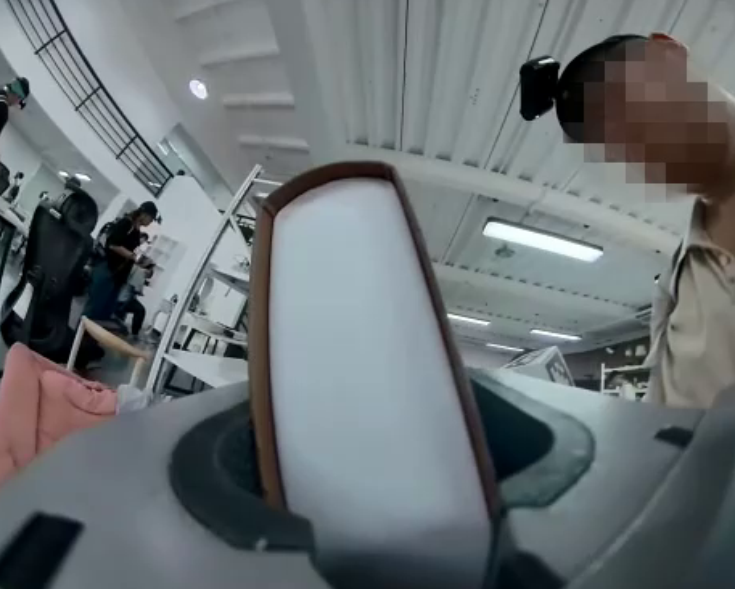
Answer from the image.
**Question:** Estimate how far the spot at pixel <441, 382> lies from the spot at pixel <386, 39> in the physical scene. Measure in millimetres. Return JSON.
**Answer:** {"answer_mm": 1727}

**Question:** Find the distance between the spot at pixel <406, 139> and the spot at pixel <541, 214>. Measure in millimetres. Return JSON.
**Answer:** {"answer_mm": 1363}

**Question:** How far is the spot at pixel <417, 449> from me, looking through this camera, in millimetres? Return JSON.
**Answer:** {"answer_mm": 69}

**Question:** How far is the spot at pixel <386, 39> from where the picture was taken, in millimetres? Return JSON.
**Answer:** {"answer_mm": 937}

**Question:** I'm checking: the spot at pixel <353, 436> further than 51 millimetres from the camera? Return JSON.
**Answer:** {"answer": true}

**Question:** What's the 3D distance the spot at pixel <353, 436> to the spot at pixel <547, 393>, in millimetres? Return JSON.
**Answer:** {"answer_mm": 68}

